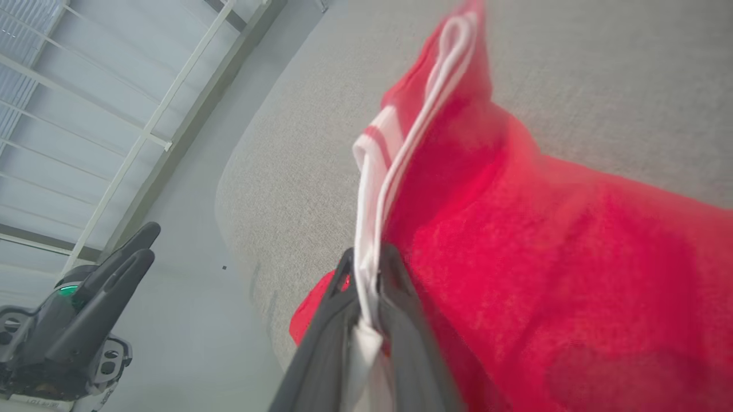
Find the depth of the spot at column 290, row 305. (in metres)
It's about 0.241 m away.

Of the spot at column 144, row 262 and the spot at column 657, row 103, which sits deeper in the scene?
The spot at column 144, row 262 is further away.

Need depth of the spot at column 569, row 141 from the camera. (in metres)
I'd estimate 0.156 m.

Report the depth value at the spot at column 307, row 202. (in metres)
Estimated at 0.278 m.

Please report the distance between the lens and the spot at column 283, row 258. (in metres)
Depth: 0.270 m.

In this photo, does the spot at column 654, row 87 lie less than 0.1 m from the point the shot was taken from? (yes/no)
No

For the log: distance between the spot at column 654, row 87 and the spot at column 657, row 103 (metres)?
About 0.012 m apart.

